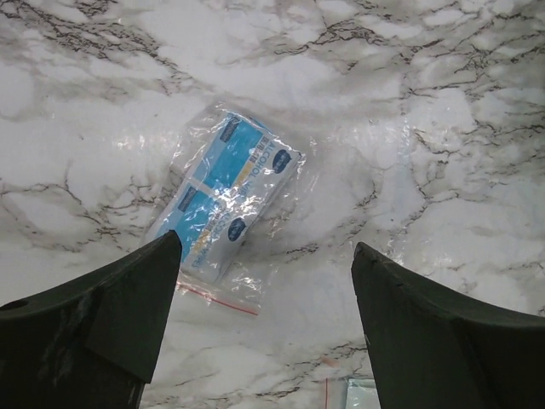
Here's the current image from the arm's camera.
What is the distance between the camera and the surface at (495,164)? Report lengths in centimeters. 21.6 cm
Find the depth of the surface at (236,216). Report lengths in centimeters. 20.4 cm
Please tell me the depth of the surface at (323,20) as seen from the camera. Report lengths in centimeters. 20.2 cm
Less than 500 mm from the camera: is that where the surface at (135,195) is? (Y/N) Y
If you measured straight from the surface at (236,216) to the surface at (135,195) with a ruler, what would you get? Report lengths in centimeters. 6.6 cm
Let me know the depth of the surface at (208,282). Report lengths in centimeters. 21.4 cm
